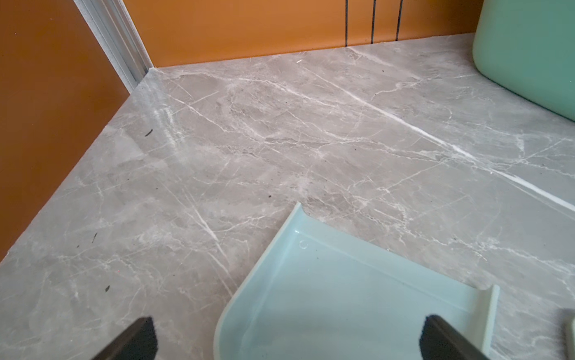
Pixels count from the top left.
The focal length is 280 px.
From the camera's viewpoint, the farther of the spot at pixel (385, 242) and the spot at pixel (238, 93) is the spot at pixel (238, 93).
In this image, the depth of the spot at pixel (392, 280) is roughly 17.5 centimetres.
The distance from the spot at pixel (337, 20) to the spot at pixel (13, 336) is 45.8 centimetres.
